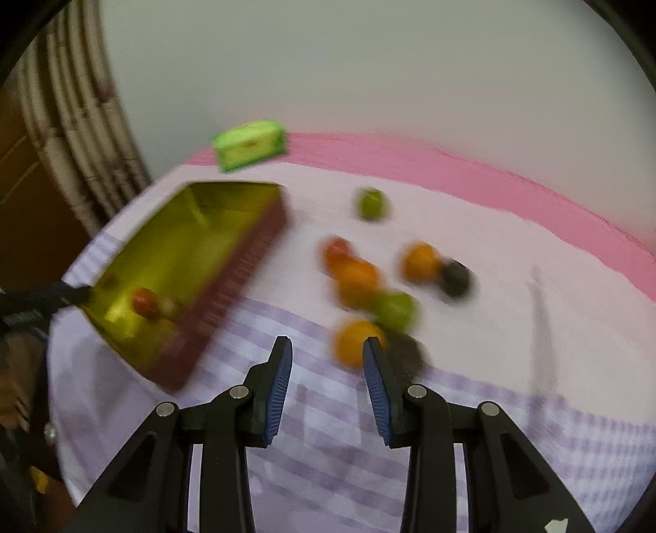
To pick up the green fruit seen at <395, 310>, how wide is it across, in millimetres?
around 31 millimetres

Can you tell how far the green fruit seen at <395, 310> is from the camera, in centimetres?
around 17.1 centimetres

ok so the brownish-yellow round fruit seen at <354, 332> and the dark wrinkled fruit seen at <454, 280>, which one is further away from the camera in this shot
the dark wrinkled fruit

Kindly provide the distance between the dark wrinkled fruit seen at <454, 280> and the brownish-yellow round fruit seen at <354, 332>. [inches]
around 3.8 inches

